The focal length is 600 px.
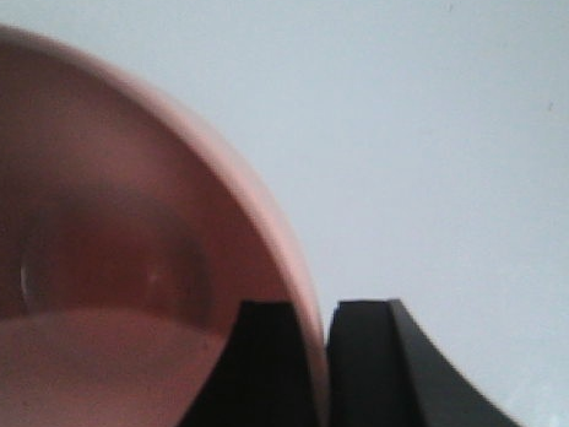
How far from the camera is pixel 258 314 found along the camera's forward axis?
10.4 cm

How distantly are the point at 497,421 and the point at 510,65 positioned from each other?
400mm

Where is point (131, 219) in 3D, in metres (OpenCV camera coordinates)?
(-0.041, 0.001, 0.167)

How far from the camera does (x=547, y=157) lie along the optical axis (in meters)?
0.420

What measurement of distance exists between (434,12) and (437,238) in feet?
0.526

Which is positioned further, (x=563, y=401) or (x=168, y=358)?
(x=563, y=401)

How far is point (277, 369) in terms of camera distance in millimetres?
88

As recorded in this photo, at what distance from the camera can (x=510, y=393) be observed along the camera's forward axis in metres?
0.383

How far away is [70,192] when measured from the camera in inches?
6.37

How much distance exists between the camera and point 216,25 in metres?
0.375

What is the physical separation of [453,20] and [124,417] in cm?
35.8

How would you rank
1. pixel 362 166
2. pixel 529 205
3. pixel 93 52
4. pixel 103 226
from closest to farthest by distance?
pixel 103 226
pixel 93 52
pixel 362 166
pixel 529 205

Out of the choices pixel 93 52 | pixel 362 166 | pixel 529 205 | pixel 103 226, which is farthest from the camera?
pixel 529 205

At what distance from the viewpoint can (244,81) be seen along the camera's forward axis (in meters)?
0.373

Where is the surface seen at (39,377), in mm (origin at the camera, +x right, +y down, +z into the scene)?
(-64, 43, 164)

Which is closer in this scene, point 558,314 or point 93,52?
point 93,52

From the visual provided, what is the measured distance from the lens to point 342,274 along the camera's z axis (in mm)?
369

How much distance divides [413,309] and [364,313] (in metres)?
0.282

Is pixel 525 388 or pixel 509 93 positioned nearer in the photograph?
pixel 525 388

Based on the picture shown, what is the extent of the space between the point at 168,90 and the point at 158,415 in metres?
0.238

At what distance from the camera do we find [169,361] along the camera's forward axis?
16.6 centimetres

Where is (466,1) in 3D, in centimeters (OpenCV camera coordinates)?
(13.1, -15.2, 42.5)

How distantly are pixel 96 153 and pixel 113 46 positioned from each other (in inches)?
8.82
